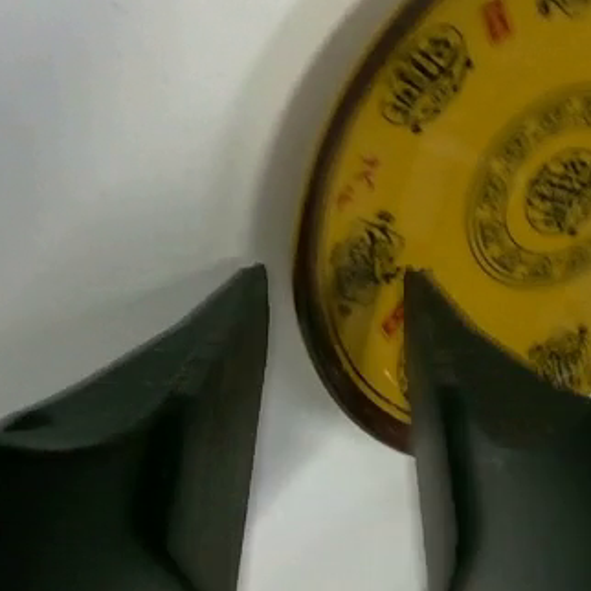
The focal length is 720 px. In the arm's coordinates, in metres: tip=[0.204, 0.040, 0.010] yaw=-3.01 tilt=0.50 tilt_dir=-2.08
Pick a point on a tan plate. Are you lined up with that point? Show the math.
Tan plate: at (573, 129)
Where the gripper would land: (332, 286)
Gap right in the picture ≈ 0.060 m
Gap up in the picture ≈ 0.024 m
Picture right, in the arm's axes = (cos(yaw), sin(yaw)) = (cos(-3.01), sin(-3.01)) = (-0.991, -0.131)
Picture up, in the arm's axes = (-sin(yaw), cos(yaw)) = (0.131, -0.991)
Move = gap right · picture right + gap up · picture up = 0.060 · (-0.991, -0.131) + 0.024 · (0.131, -0.991) = (-0.056, -0.032) m
New position = tip + move = (0.204, 0.040) + (-0.056, -0.032) = (0.148, 0.008) m
Distance to move = √((-0.056)² + (-0.032)²) = 0.064 m
Lined up (within 0.02 m)? 0.064 ≥ 0.02, so no
